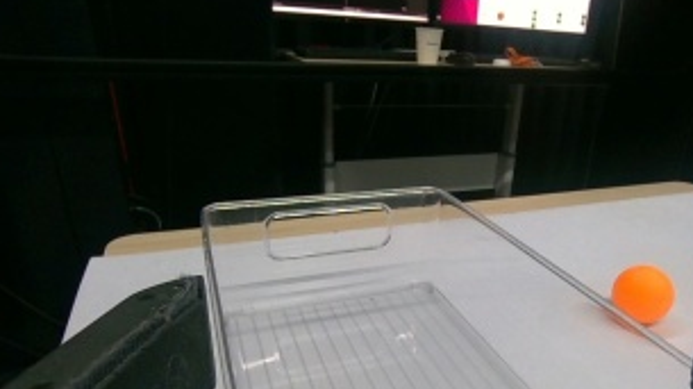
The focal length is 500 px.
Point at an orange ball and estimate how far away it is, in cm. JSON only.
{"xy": [644, 290], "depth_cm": 33.4}
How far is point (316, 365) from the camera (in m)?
0.295
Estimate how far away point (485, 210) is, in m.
0.613
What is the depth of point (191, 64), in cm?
104.7
